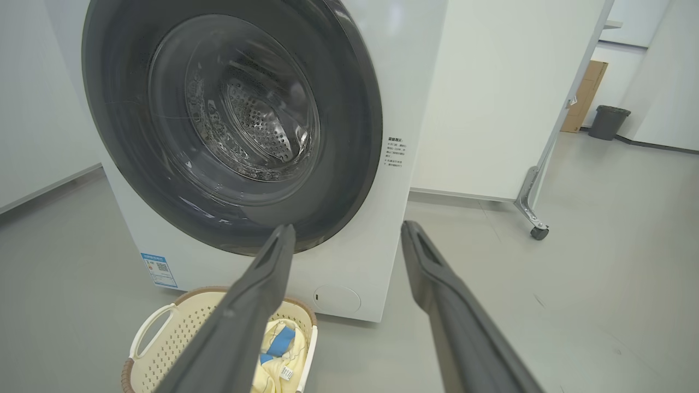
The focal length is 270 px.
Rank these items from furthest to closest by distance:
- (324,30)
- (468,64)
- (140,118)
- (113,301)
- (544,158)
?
(544,158) > (468,64) > (113,301) > (140,118) > (324,30)

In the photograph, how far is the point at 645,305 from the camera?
0.773m

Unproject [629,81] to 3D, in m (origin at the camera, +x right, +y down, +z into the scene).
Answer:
(2.856, -1.186, 2.636)

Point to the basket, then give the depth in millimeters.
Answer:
(181, 322), 526 millimeters

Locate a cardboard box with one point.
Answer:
(583, 95)

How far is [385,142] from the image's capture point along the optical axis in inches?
16.48

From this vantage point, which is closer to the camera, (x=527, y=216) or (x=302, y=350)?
(x=302, y=350)

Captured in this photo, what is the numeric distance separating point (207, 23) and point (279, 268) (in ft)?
1.424

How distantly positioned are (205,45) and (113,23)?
0.388 ft

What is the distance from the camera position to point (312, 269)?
577 mm

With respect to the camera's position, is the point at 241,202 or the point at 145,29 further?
the point at 241,202

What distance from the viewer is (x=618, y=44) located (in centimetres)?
249.6

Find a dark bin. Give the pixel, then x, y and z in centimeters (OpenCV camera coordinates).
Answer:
(606,120), at (255.3, -75.6, 260.7)

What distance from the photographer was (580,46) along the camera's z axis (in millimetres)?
870

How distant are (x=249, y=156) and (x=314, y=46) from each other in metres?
0.254

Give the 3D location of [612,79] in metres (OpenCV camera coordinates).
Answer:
(2.678, -1.192, 2.647)

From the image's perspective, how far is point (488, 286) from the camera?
0.811 metres

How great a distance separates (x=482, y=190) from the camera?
1.155 meters

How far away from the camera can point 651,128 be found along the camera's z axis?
2493 millimetres

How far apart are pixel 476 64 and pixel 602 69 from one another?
2.664 metres

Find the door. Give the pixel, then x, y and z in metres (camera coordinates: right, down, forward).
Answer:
(349,136), at (0.001, -0.087, 0.391)
